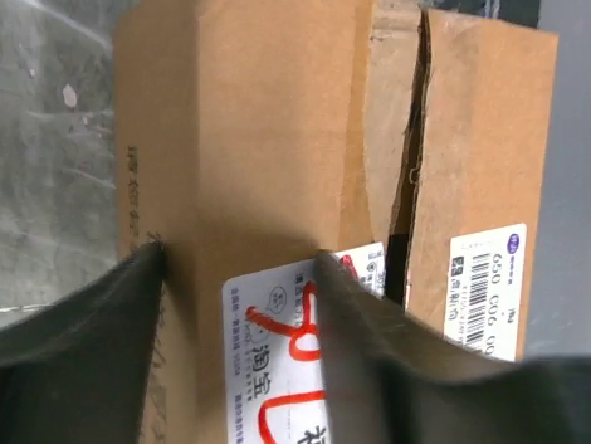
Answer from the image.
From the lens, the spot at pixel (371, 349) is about 7.9 cm away.
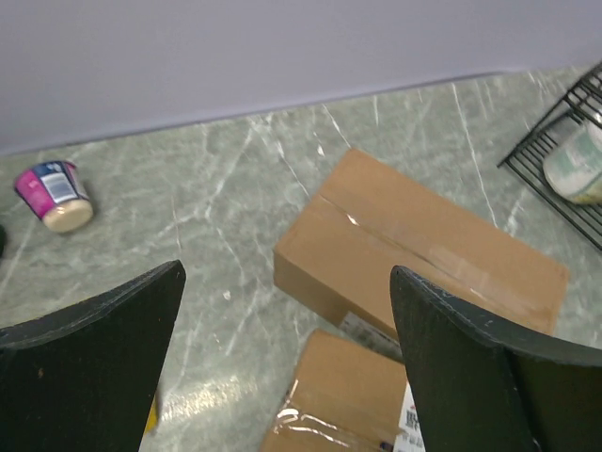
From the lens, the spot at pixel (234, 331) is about 42.6 cm away.
